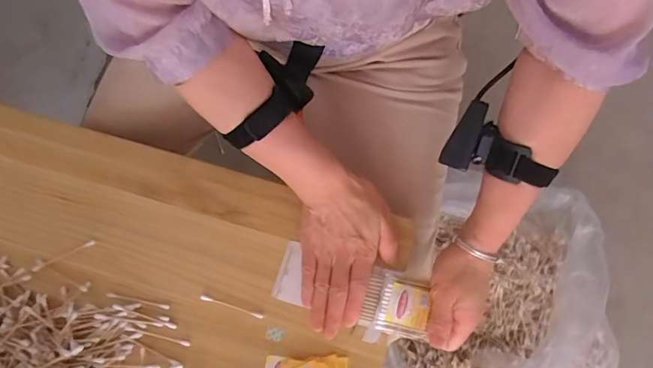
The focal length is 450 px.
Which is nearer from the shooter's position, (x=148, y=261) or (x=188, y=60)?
(x=188, y=60)

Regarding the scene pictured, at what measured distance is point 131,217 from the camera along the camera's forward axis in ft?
1.581

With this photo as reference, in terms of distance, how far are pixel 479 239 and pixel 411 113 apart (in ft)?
0.573

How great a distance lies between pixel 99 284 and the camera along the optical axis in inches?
18.22

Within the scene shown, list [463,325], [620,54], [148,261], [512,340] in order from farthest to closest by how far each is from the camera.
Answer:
[512,340], [148,261], [463,325], [620,54]

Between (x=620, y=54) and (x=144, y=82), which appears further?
(x=144, y=82)

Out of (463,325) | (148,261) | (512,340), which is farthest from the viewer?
(512,340)

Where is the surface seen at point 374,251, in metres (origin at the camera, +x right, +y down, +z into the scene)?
(0.048, 0.067, 0.449)

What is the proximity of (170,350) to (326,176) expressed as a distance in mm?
233

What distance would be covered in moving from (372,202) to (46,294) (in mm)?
346

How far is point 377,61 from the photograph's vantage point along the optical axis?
1.597 feet

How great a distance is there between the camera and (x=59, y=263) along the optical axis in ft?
1.518

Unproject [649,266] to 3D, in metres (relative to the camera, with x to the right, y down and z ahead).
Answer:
(0.687, 0.176, 0.955)

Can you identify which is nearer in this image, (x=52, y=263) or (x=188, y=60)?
(x=188, y=60)

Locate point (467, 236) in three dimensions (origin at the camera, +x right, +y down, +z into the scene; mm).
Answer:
(133, 50, 425)

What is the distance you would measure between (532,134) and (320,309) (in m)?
0.255

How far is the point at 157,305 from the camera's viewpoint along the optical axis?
18.03 inches

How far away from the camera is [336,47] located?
0.440 metres

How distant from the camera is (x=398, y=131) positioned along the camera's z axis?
20.56 inches

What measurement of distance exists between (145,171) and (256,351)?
0.741 feet

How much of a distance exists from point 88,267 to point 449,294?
36.5 centimetres

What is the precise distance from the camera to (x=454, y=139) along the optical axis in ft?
1.426

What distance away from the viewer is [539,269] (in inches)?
31.68
